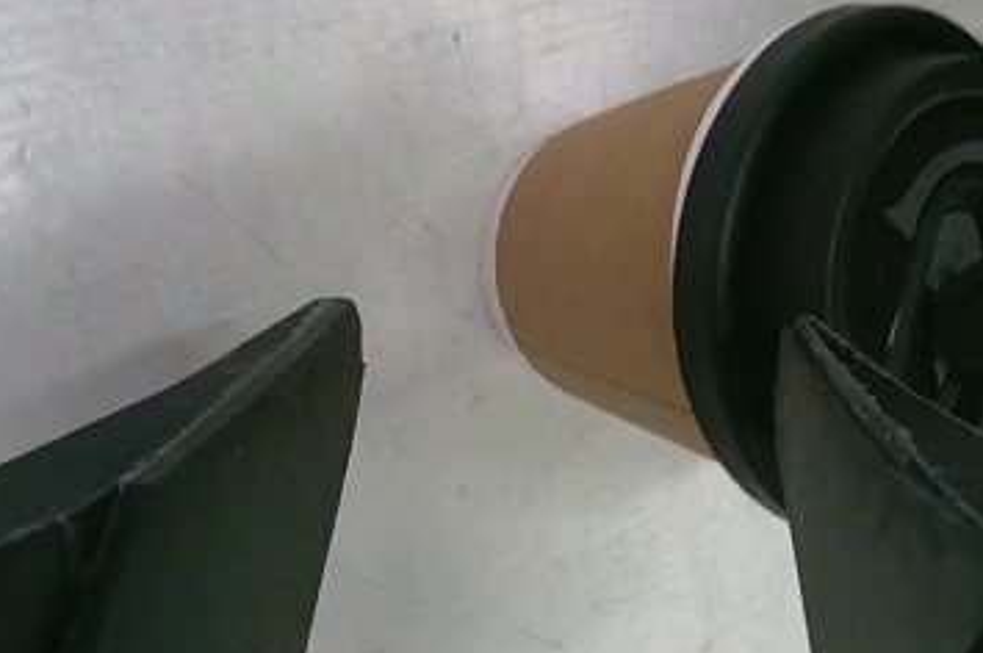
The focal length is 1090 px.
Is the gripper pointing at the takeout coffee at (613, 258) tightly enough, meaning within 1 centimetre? no
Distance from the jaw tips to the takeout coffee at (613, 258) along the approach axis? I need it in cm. about 2.9 centimetres
